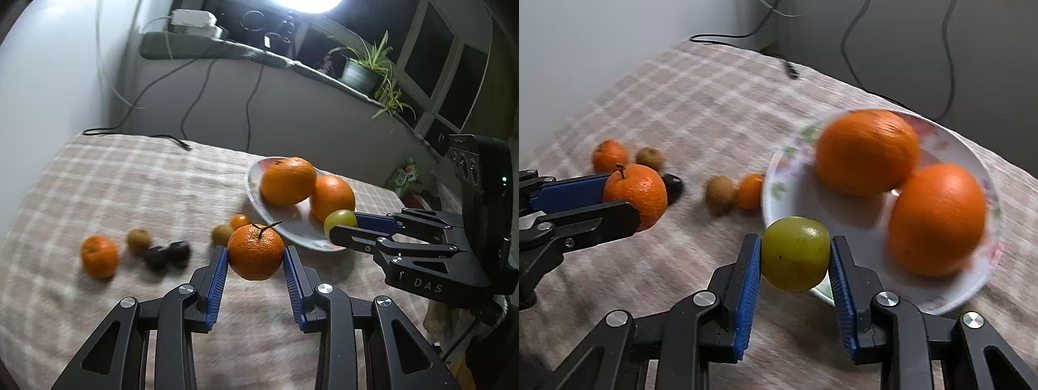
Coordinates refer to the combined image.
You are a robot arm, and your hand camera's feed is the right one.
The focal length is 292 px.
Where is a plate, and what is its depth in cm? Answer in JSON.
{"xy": [990, 250], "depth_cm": 15.9}
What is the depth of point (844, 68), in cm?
62.0
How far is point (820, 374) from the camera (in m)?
0.144
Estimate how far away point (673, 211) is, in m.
0.225
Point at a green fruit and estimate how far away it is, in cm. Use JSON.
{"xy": [796, 260], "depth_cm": 11.1}
